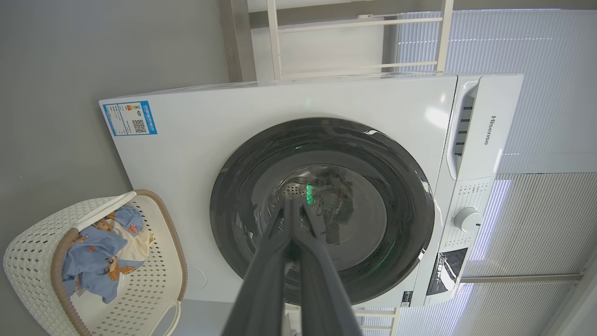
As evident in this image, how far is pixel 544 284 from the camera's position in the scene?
4.808 ft

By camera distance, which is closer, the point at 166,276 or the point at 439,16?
the point at 166,276

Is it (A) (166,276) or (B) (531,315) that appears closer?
(A) (166,276)

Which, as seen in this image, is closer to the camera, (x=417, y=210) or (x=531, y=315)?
(x=417, y=210)

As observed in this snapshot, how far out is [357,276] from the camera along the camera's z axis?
1.739ft

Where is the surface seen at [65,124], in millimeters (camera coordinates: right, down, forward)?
(-408, -66, 396)

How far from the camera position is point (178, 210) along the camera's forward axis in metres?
0.528

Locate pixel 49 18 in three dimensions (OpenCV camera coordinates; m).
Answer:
(-0.416, -0.242, 0.364)

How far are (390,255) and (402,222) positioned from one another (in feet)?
0.281

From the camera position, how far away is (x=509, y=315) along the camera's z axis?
5.216ft

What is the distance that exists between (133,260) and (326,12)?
1.007 meters

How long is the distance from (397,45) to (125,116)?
97.0cm

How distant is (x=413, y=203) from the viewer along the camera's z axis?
1.419 ft

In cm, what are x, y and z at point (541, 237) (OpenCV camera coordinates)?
(148.2, 46.1, 132.6)

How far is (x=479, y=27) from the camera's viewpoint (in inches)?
35.92

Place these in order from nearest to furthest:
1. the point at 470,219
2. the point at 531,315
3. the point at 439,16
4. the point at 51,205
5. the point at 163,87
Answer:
the point at 51,205 → the point at 470,219 → the point at 163,87 → the point at 439,16 → the point at 531,315

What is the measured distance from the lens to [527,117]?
1.048m

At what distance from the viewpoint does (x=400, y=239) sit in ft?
1.564

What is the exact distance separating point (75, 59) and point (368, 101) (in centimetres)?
53.8

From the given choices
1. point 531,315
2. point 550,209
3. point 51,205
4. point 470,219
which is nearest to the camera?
point 51,205

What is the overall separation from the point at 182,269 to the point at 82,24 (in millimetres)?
536

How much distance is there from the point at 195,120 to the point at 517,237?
1.853 meters

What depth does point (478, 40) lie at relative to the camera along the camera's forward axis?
0.932m
